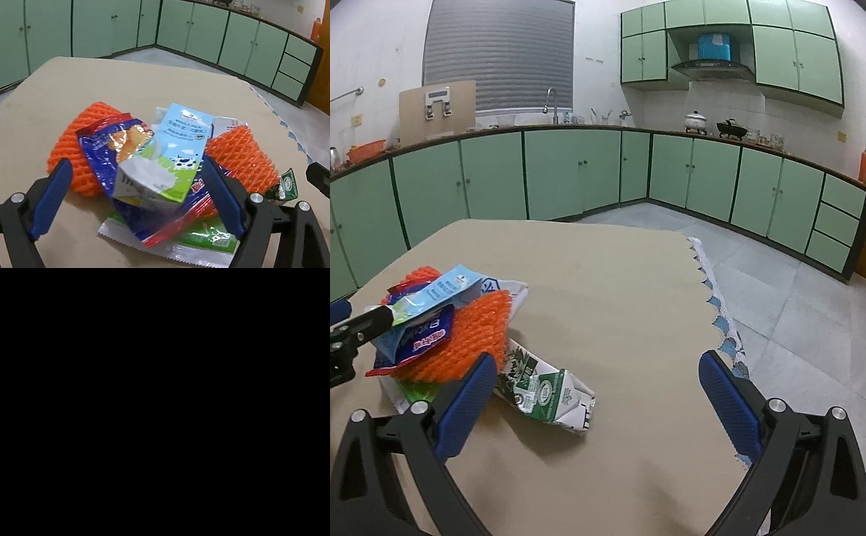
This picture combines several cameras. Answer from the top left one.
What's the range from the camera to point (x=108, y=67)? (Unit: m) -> 0.414 m.
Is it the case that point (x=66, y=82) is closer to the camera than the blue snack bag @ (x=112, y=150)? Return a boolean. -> False
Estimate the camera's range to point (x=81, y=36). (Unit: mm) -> 1405 mm.
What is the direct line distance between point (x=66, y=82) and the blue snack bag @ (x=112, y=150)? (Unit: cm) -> 25.2 cm.
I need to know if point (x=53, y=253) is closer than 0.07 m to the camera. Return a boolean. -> False
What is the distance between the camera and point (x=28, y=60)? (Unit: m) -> 1.082 m.
